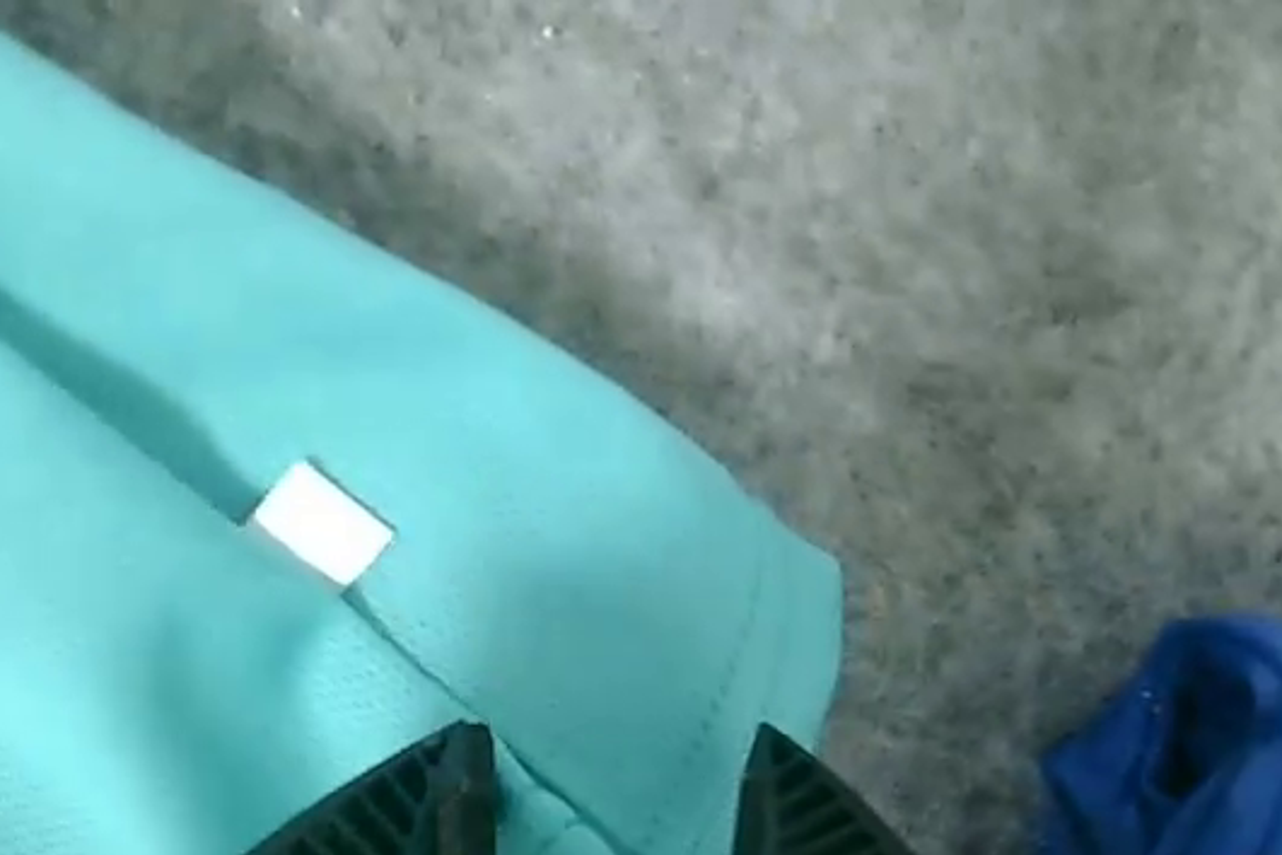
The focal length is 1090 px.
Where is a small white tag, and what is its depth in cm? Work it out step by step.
Location: (322, 525)
Edges: (273, 487), (373, 562)
Size in pixels = √((373 − 273)² + (562 − 487)²) = 125 px
True size ≈ 1.4 cm
Depth = focal length × true size ÷ size in pixels = 1090 × 1.4 ÷ 125 = 12.2 cm
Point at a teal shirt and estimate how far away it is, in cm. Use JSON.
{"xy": [138, 723], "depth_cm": 12.0}
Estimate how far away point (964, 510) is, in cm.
15.8
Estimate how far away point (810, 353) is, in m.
0.151
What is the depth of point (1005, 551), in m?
0.160
